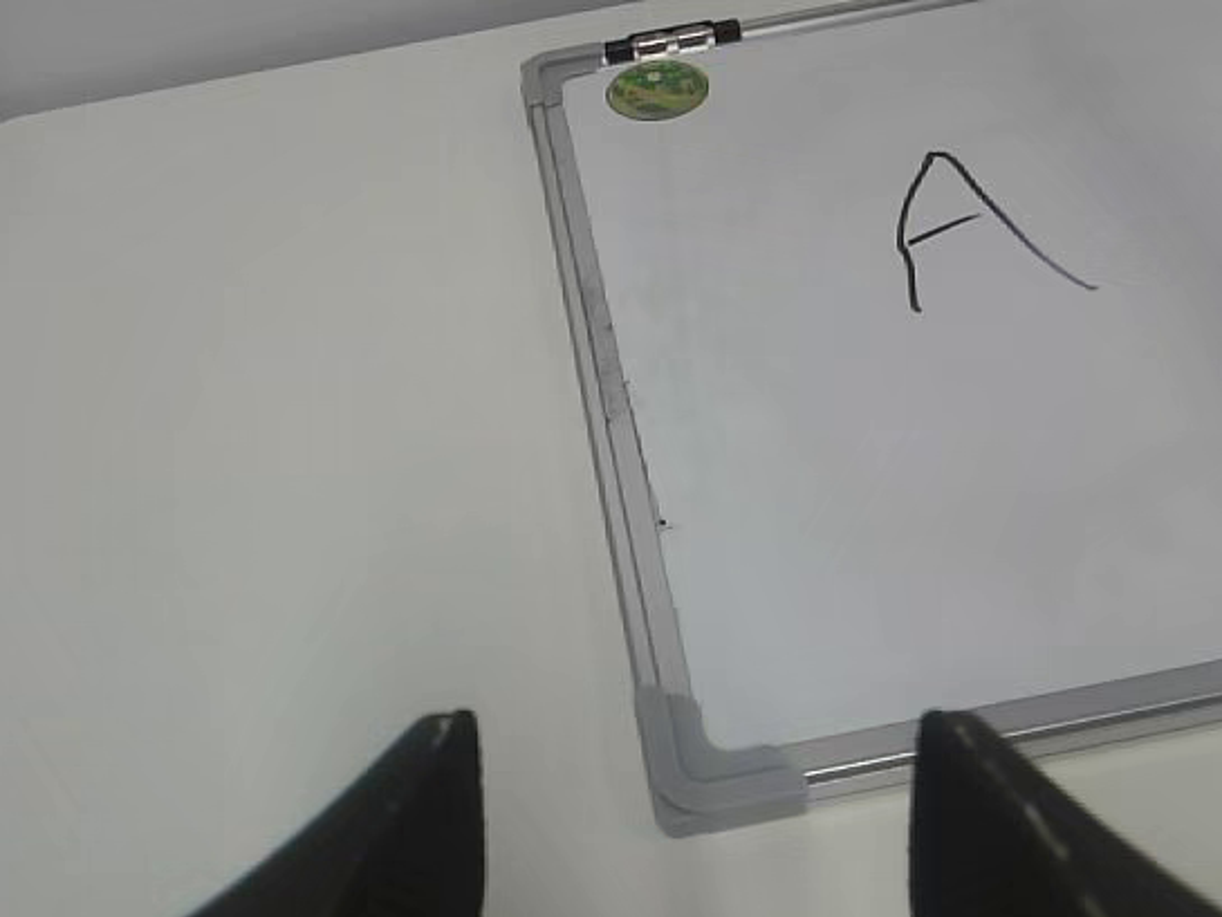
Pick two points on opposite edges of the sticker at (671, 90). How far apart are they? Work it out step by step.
True span ≈ 5.3 cm
Edge pixels: (608, 90), (707, 90)
Span in pixels = 707 - 608 = 99 px
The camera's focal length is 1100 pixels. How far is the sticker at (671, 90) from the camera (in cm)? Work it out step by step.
Distance from the camera = focal length * true span / span in pixels = 1100 * 5.3 / 99 = 58.9 cm
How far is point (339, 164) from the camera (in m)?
0.58
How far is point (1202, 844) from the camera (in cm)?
33.4
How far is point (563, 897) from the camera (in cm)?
34.0
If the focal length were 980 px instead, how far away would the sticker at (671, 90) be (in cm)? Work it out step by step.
Distance from the camera = focal length * true span / span in pixels = 980 * 5.3 / 99 = 52.5 cm
